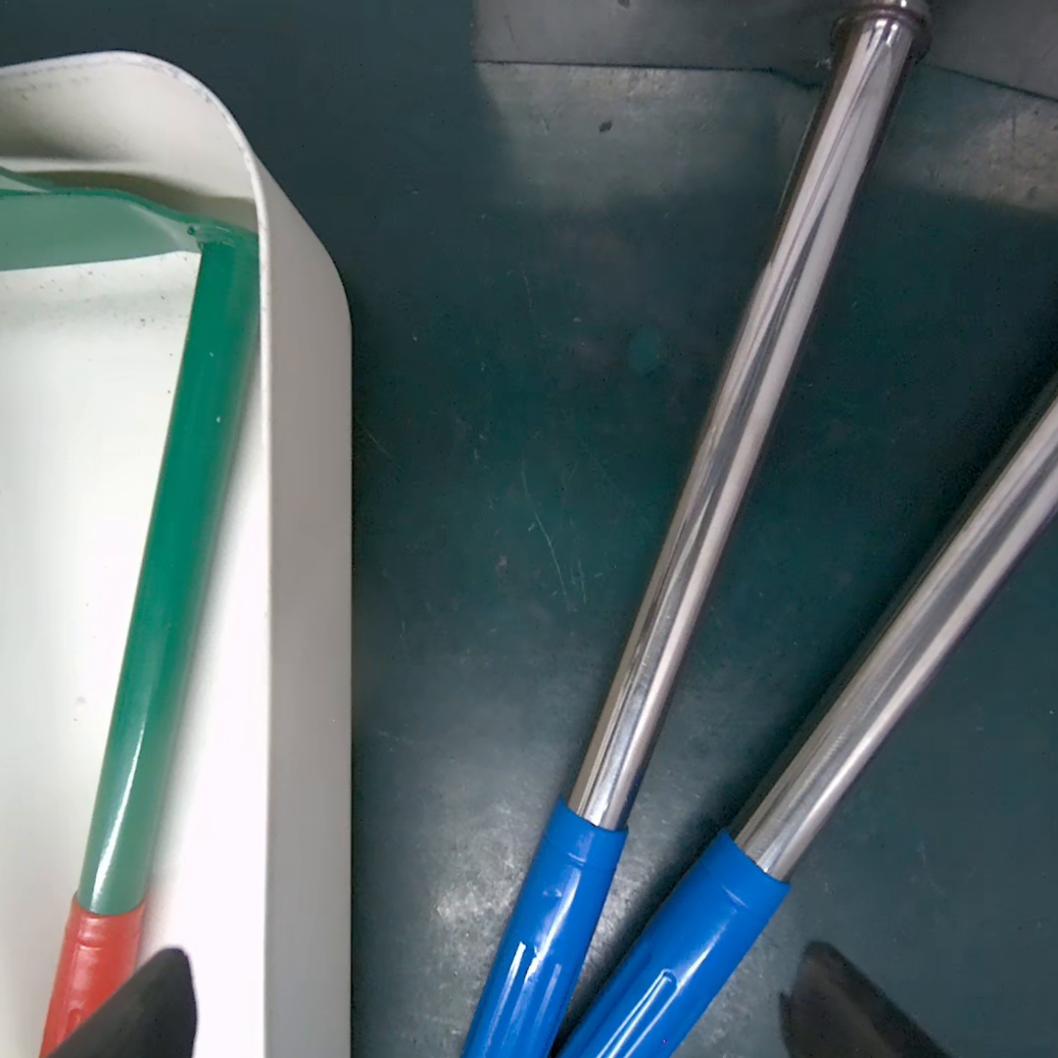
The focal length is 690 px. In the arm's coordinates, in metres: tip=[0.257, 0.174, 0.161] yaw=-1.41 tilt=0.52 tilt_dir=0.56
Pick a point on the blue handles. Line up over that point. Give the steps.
Blue handles: pixel (541, 997)
Spot straight below the gripper: (568, 762)
Offset right in the image ≈ -0.007 m
Offset up in the image ≈ -0.071 m
Image right, in the arm's axes = (cos(yaw), sin(yaw)) = (cos(-1.41), sin(-1.41)) = (0.160, -0.987)
Image up, in the arm's axes = (-sin(yaw), cos(yaw)) = (0.987, 0.160)
Move = offset right * image right + offset up * image up = -0.007 * (0.160, -0.987) + (-0.071) * (0.987, 0.160) = (-0.071, -0.004) m
New position = tip + move = (0.257, 0.174) + (-0.071, -0.004) = (0.186, 0.170) m
Distance to move = sqrt((-0.071)^2 + (-0.004)^2) = 0.071 m
Lined up already (within 0.02 m)? 0.071 >= 0.02, so no
